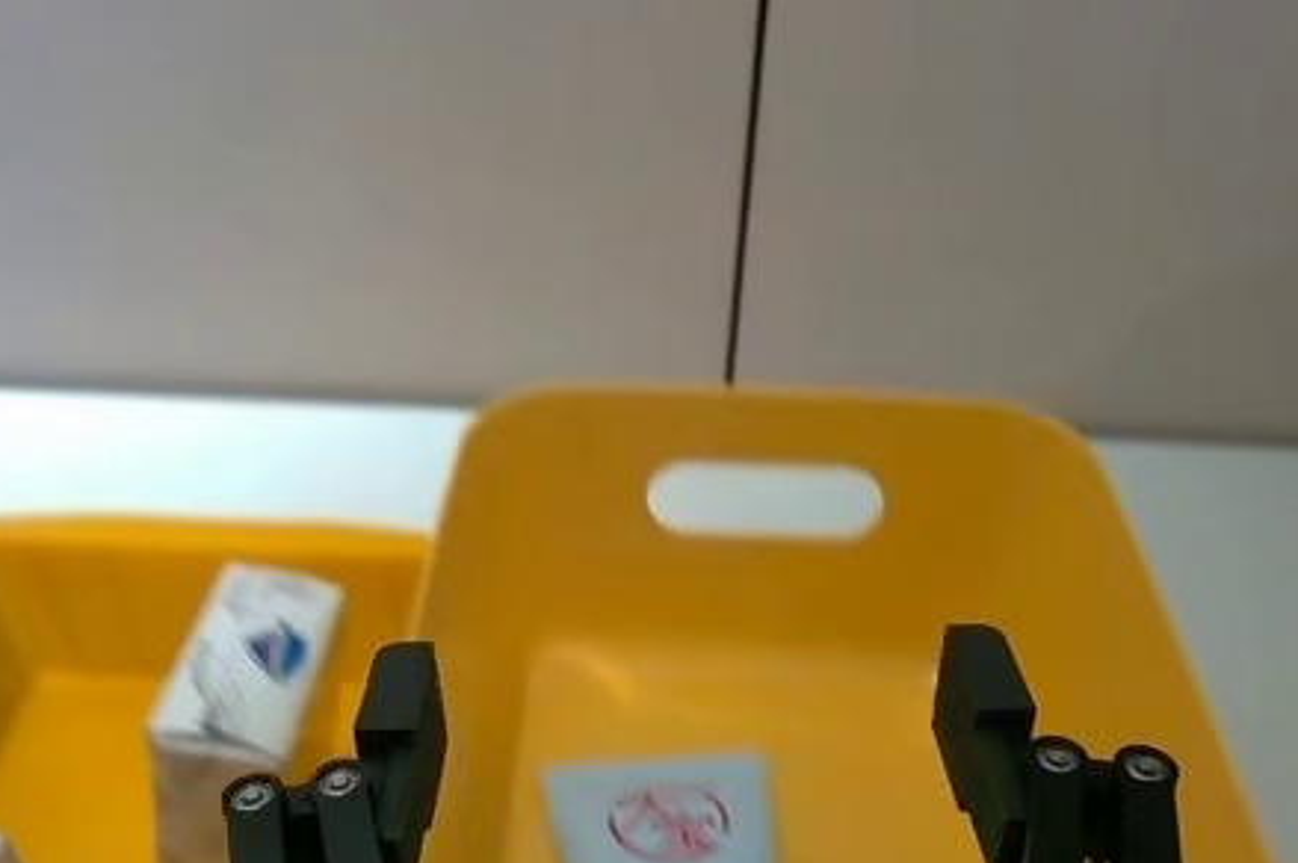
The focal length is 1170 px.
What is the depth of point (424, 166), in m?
0.49
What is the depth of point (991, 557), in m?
0.42
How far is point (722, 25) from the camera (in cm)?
43.3
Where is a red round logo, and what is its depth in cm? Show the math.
Position in the image: (657, 823)
Edge pixels: (610, 826), (728, 826)
Size in pixels = 728 - 610 = 118 px
Physical size ≈ 3.9 cm
Distance from the camera = focal length × physical size / size in pixels = 1170 × 3.9 / 118 = 38.7 cm
